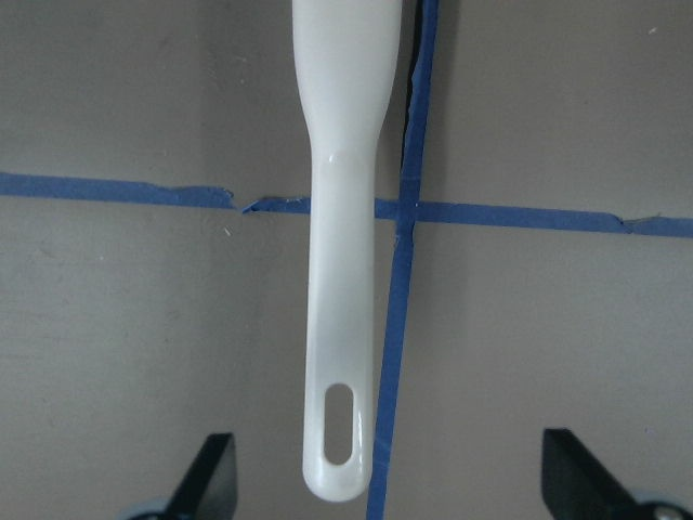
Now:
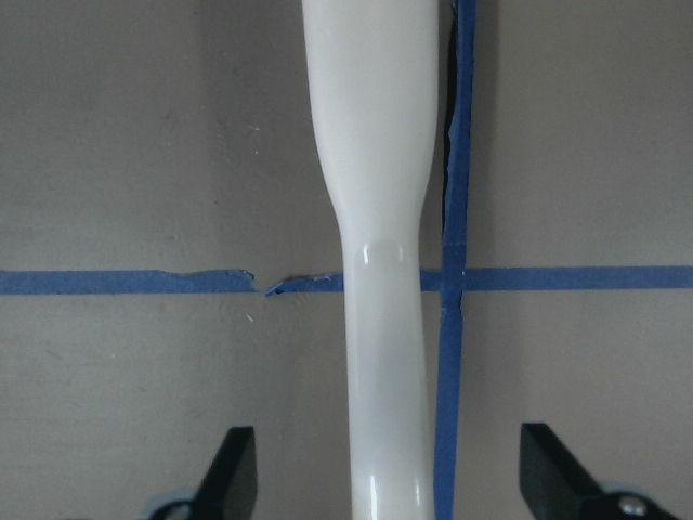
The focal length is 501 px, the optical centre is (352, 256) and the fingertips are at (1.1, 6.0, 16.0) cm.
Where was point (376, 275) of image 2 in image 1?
[338, 181]
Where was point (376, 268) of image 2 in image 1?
[338, 175]
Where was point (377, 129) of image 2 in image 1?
[347, 57]
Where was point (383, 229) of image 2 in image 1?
[347, 141]
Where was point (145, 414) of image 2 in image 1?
[128, 313]
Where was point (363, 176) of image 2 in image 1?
[333, 96]
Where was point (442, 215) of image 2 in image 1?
[401, 151]
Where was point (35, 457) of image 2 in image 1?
[23, 348]
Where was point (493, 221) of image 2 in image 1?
[445, 161]
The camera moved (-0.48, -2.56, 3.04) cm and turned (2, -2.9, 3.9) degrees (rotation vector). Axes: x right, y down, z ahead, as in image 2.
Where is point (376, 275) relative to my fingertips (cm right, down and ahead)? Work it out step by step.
Same point in image 1: (338, 181)
Lens distortion: small
Corrected for the turn = (338, 181) rotated by (-2, 2.9, -3.9) degrees = (359, 199)
Shift in y = 199 − 275 = -76 px
Pixels from centre = 199 − 256 = -57 px
Depth = (focal length × move down − pixels from centre × move ahead) / shift = (501 × (-2.56) − (-57) × 3.04) / (-76) = (-1282.56 − (-173.28)) / (-76) = -1109.28 / (-76) = 14.6 cm
Right of the camera = (x − centre x) × depth / focal length = (376 − 352) × 14.6 / 501 = 0.7 cm
Down from the camera = (y − centre y) × depth / focal length = (275 − 256) × 14.6 / 501 = 0.6 cm
From the fingertips = (right, down, depth) − fingertips = (0.7, 0.6, 14.6) − (1.1, 6.0, 16.0) = (-0.4, -5.4, -1.4) cm
Between the fingers? no
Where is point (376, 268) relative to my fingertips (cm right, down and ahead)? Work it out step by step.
Same point in image 1: (338, 175)
Lens distortion: small
Corrected for the turn = (338, 175) rotated by (-2, 2.9, -3.9) degrees = (358, 193)
Shift in y = 193 − 268 = -75 px
Pixels from centre = 193 − 256 = -63 px
Depth = (focal length × move down − pixels from centre × move ahead) / shift = (501 × (-2.56) − (-63) × 3.04) / (-75) = (-1282.56 − (-191.52)) / (-75) = -1091.04 / (-75) = 14.5 cm
Right of the camera = (x − centre x) × depth / focal length = (376 − 352) × 14.5 / 501 = 0.7 cm
Down from the camera = (y − centre y) × depth / focal length = (268 − 256) × 14.5 / 501 = 0.3 cm
From the fingertips = (right, down, depth) − fingertips = (0.7, 0.3, 14.5) − (1.1, 6.0, 16.0) = (-0.4, -5.7, -1.5) cm
Between the fingers? no
